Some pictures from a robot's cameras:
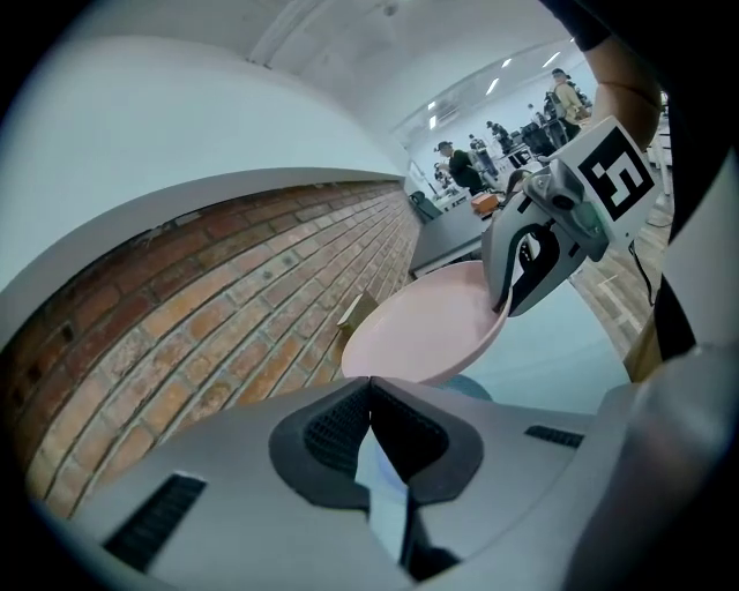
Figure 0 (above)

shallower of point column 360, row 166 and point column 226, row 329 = Point column 226, row 329
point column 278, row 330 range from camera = 393 mm
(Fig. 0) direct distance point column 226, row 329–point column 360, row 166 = 1042 mm
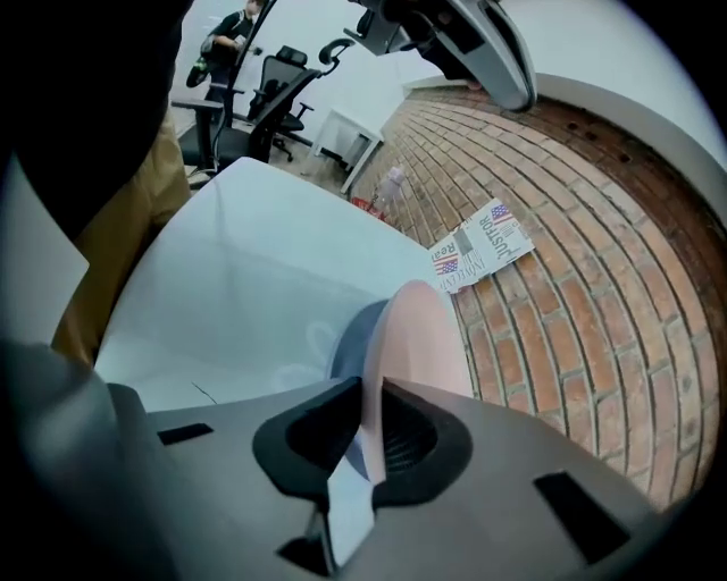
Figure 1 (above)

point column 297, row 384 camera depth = 164 mm
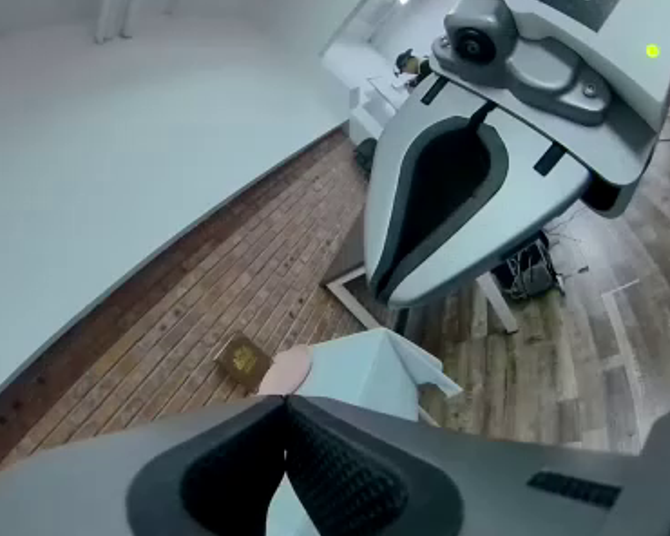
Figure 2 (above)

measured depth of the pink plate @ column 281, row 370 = 1008 mm
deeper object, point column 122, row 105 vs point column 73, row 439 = Point column 122, row 105
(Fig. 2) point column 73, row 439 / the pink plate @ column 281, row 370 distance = 789 mm
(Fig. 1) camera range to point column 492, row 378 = 319 mm
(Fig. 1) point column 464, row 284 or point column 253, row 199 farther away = Point column 464, row 284
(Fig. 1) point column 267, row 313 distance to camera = 180 mm
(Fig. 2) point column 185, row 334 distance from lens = 974 mm
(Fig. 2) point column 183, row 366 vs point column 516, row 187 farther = Point column 183, row 366
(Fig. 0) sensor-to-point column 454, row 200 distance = 2506 mm
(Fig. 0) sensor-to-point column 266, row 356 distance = 347 mm
